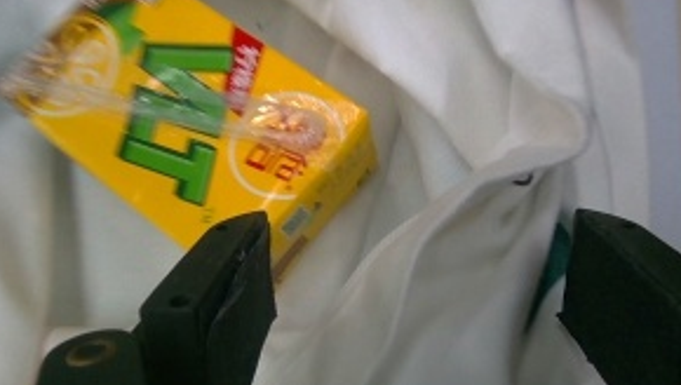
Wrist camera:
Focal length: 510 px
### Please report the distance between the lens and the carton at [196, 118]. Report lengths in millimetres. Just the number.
158

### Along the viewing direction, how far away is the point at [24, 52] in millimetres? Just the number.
194

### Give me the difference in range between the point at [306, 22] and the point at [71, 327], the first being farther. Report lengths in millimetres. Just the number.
28

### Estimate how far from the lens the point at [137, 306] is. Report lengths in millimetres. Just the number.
183

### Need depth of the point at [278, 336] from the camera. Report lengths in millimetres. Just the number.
171

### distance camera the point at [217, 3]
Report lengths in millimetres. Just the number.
214

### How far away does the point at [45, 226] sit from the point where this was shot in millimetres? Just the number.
181

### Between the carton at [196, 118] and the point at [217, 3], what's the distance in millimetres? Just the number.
78

